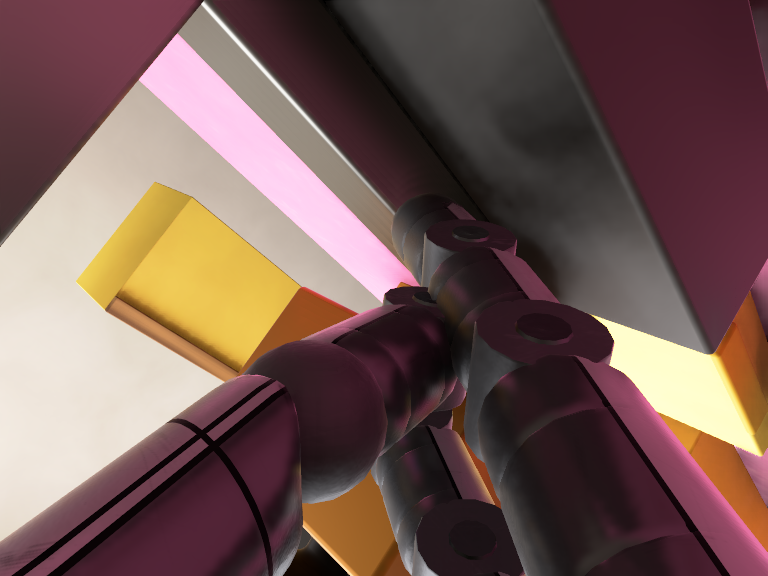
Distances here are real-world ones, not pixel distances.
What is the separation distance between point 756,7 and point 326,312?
0.14m

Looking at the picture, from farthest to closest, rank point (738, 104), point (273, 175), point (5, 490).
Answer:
point (5, 490) > point (273, 175) > point (738, 104)

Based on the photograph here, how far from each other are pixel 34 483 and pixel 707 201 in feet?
7.93

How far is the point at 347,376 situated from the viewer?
0.239 ft

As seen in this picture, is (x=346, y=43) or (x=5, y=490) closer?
(x=346, y=43)

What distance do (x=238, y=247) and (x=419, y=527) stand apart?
112.7 cm

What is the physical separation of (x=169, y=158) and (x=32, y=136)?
2.15 metres

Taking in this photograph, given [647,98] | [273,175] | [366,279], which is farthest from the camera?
[366,279]

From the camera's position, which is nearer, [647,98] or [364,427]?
[364,427]

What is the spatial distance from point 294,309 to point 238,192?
2170mm

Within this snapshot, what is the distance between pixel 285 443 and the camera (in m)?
0.06

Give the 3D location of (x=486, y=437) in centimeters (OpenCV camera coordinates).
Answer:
(1.2, 1.7, 7.5)

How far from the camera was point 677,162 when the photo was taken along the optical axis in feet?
0.43

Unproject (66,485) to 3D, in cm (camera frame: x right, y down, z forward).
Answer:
(-108.4, 67.4, 218.5)

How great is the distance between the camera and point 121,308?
1067mm

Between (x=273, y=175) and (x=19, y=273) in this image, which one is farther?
(x=19, y=273)

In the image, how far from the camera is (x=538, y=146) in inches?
5.08

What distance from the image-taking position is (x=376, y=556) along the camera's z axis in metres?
0.14

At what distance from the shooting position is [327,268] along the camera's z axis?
8.633ft

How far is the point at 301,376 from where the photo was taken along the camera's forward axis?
0.07m

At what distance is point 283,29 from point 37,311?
2133mm

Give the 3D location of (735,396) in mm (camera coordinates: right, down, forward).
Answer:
(161, 50, 292)

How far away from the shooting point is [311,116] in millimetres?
134
